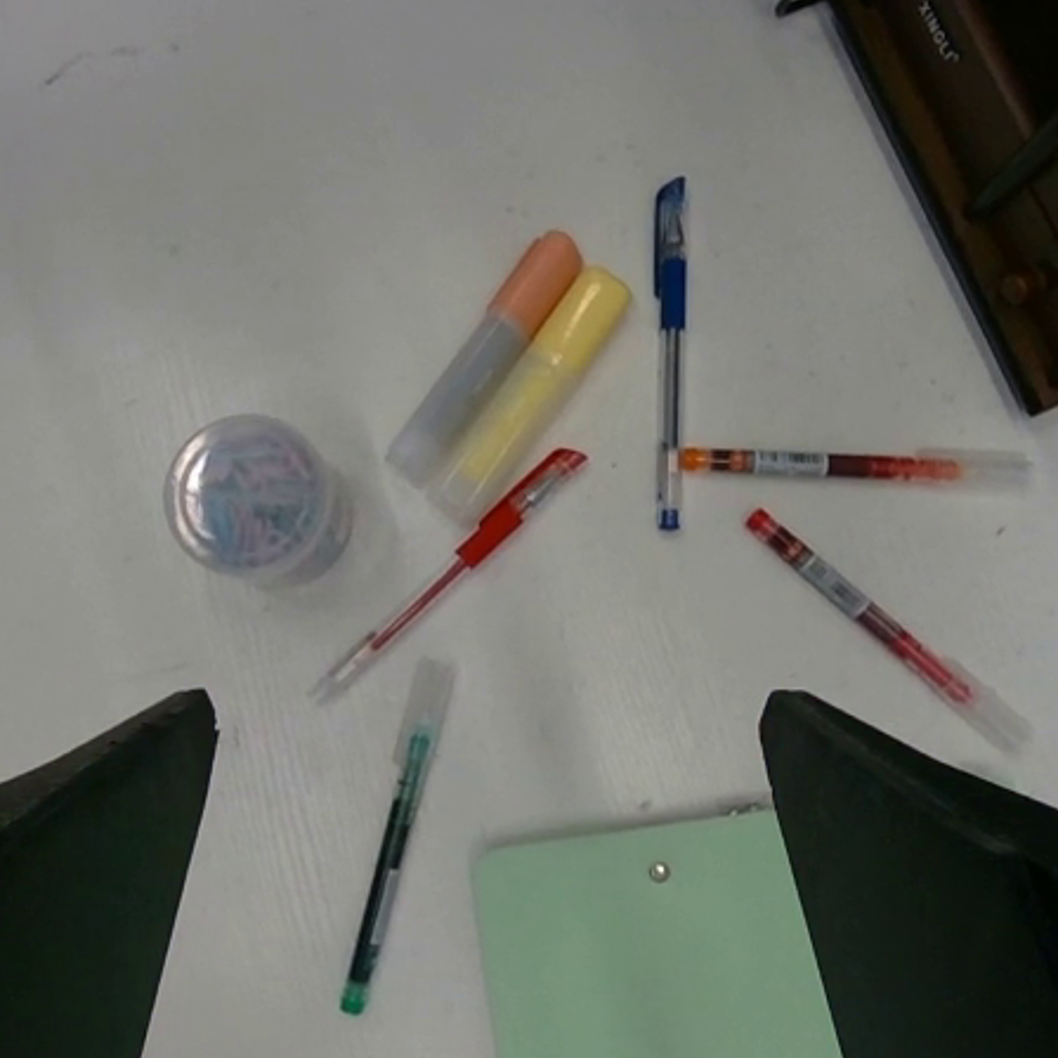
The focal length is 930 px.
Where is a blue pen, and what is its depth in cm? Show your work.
Location: (669, 353)
Opposite edges: (670, 180), (670, 530)
Size in the image = 530 - 180 = 350 px
True size ≈ 14.8 cm
Distance = focal length × true size / size in the image = 930 × 14.8 / 350 = 39.3 cm
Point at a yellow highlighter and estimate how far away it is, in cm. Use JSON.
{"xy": [539, 388], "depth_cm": 37.3}
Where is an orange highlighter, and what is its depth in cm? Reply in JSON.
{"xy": [487, 353], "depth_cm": 37.4}
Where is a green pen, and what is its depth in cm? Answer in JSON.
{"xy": [395, 865], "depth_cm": 36.5}
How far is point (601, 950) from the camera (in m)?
0.366
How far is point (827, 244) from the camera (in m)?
0.392
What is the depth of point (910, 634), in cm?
37.6
